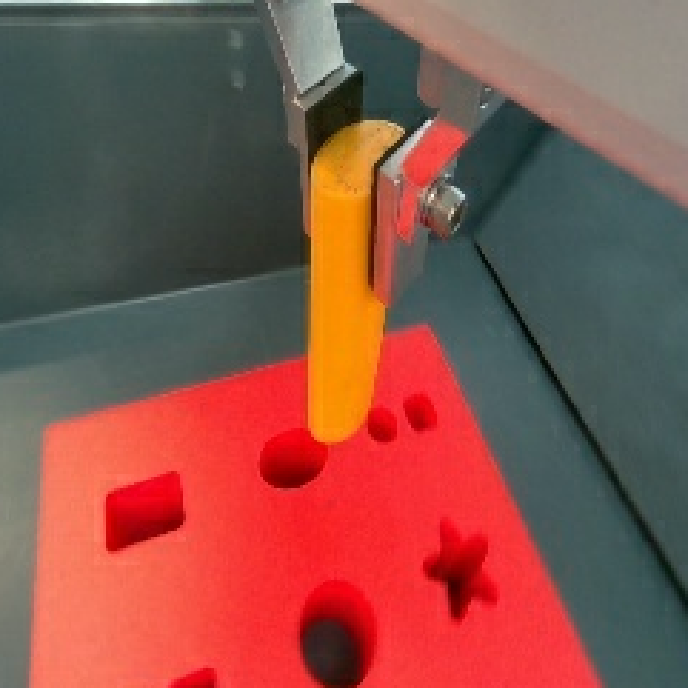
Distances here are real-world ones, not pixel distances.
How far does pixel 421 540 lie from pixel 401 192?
0.497ft

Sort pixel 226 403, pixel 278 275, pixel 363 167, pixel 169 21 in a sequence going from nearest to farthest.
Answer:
pixel 363 167
pixel 226 403
pixel 169 21
pixel 278 275

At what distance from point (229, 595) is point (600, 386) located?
0.28m

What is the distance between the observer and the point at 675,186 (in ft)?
0.20

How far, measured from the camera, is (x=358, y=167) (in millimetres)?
125

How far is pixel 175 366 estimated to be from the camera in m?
0.31

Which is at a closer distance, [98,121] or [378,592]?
[378,592]

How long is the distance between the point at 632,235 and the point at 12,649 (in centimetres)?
43.6

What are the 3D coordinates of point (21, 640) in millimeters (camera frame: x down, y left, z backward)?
(111, 161, -220)

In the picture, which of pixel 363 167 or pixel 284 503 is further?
pixel 284 503

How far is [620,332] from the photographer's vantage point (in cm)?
32.6

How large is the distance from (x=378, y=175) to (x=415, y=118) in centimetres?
26.6

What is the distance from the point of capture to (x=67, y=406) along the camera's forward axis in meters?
0.28

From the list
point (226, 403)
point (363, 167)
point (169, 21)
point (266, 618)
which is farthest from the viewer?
point (169, 21)

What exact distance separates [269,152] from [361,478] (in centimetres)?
19.5

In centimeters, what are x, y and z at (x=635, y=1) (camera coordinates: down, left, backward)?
(-3.2, -3.7, -5.6)

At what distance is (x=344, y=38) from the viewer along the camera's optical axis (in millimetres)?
312

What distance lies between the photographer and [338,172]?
124 mm

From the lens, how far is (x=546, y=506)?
0.982ft

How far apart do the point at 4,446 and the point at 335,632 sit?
0.707ft

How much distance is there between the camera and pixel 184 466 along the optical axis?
22.4cm

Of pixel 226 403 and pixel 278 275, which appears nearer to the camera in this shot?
pixel 226 403

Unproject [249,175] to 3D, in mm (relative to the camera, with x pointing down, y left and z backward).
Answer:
(-94, 70, -329)
